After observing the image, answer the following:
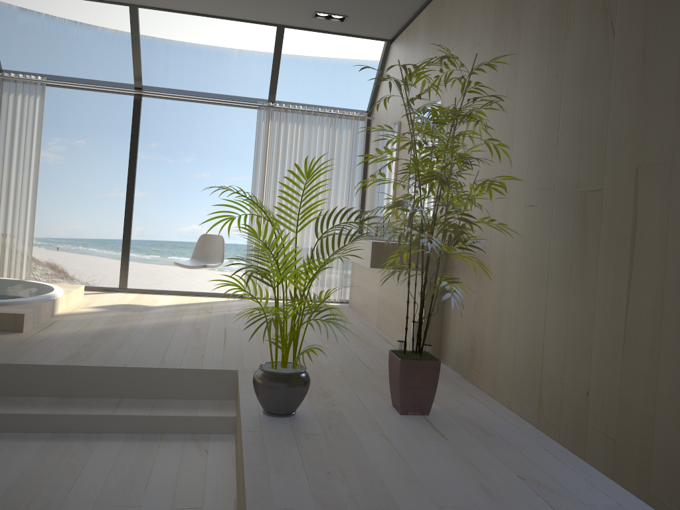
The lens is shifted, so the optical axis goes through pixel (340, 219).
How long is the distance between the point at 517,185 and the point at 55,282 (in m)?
14.5

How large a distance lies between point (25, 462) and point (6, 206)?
394cm

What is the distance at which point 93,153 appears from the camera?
15.3 meters

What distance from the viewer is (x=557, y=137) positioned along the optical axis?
2.74 meters

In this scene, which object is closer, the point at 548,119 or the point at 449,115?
the point at 449,115

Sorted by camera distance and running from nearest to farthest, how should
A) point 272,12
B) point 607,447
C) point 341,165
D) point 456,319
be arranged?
point 607,447 → point 456,319 → point 272,12 → point 341,165

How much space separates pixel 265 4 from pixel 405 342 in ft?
11.7

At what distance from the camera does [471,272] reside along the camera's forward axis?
3580mm

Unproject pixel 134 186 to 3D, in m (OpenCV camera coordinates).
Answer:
(-2.13, -0.34, 6.09)

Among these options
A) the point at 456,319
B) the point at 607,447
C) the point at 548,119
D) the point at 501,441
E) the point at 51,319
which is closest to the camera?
the point at 607,447

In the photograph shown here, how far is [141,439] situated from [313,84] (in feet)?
47.5

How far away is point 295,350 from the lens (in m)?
2.65

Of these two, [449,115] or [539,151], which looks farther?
[539,151]

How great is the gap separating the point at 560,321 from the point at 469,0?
2345 millimetres

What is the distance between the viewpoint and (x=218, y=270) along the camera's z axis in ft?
53.6

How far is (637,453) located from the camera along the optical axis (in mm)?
2067

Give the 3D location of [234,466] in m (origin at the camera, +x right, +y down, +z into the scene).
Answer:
(-0.48, 1.12, 2.67)

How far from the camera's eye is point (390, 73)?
19.2 ft

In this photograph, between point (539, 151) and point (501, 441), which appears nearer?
point (501, 441)

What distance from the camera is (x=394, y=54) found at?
19.0 feet

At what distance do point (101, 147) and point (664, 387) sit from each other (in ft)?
50.8

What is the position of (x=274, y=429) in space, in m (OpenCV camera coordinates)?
(-0.27, 0.87, 2.44)

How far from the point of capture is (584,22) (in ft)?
8.52
